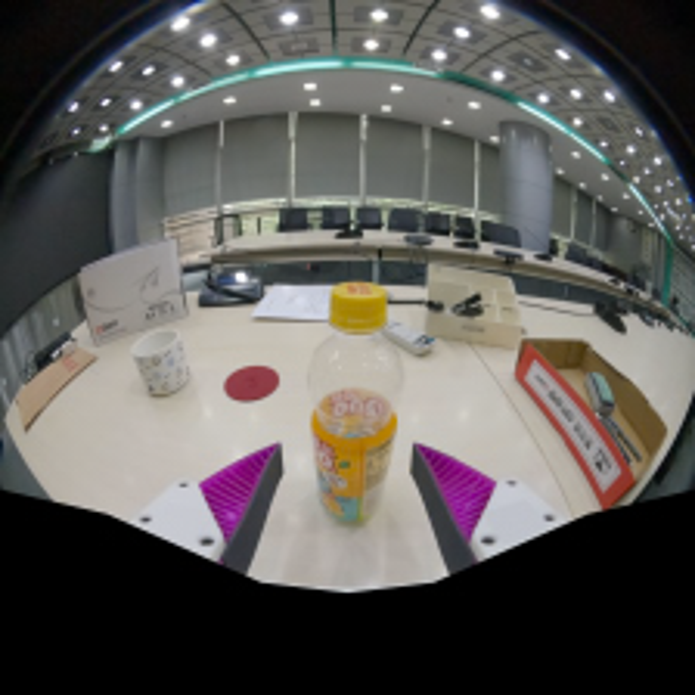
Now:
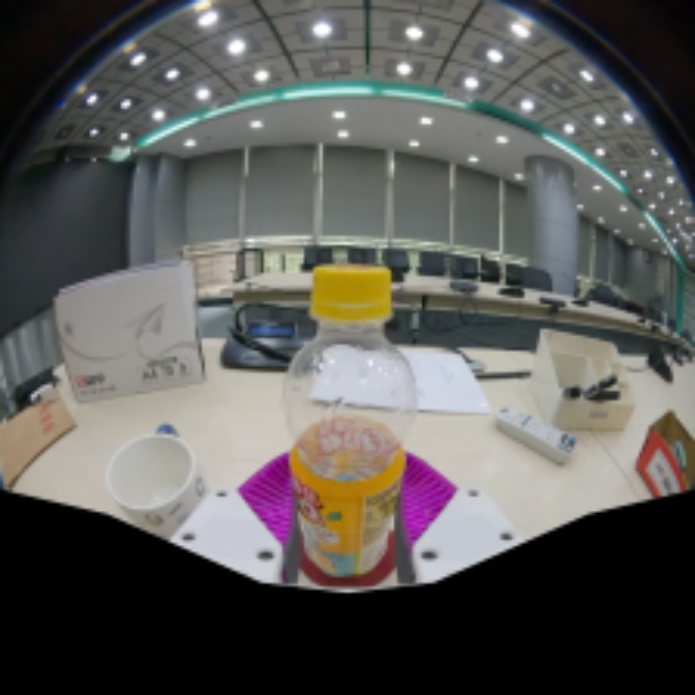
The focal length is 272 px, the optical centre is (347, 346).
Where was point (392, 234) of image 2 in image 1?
[365, 193]
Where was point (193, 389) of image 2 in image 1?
[179, 322]
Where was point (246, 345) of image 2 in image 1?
[217, 291]
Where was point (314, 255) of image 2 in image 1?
[289, 217]
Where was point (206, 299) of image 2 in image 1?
[188, 265]
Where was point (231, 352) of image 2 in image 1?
[205, 296]
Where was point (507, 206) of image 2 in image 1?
[482, 166]
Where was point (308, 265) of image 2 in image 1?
[283, 226]
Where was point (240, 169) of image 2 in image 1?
[215, 141]
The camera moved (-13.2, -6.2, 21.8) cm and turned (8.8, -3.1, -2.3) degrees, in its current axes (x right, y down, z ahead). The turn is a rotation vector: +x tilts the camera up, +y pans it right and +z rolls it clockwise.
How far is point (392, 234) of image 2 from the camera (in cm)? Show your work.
In image 1: (365, 193)
Lens distortion: too large to triangulate
Depth by eye ~ 481.6 cm
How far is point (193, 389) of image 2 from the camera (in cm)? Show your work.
In image 1: (179, 322)
Lens distortion: too large to triangulate
Depth by eye ~ 43.0 cm
